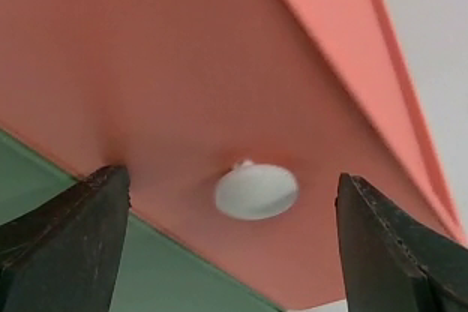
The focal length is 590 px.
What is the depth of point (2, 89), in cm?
12.2
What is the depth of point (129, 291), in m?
0.200
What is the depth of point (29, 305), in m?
0.085
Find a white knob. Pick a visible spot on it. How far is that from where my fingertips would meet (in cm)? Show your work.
Where the fingertips would meet: pixel (228, 185), depth ≈ 14.9 cm
White knob: pixel (255, 191), depth ≈ 15.3 cm
Ahead = object depth − fingertip depth = 15.3 − 14.9 = 0.4 cm
Right of the fingertips ≈ 0.7 cm
Down from the fingertips ≈ 0.2 cm
Total distance = √(ahead² + right² + down²) = √(0.4² + 0.7² + 0.2²) = 0.8 cm
